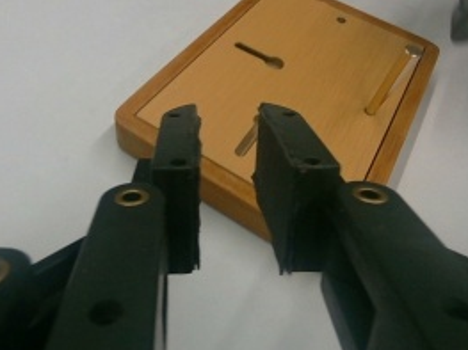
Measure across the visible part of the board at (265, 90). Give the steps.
True size: about 13.5 cm
Edges: (190, 43), (401, 174)
Size in pixels = sqrt((401 - 190)^2 + (174 - 43)^2) = 248 px
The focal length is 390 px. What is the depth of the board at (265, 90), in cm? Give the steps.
Distance from the camera = focal length * true size / size in pixels = 390 * 13.5 / 248 = 21.2 cm
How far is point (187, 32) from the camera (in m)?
0.256
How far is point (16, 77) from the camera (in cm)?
21.5
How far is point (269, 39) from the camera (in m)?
0.228
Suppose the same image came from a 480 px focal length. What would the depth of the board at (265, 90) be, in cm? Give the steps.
Distance from the camera = focal length * true size / size in pixels = 480 * 13.5 / 248 = 26.1 cm
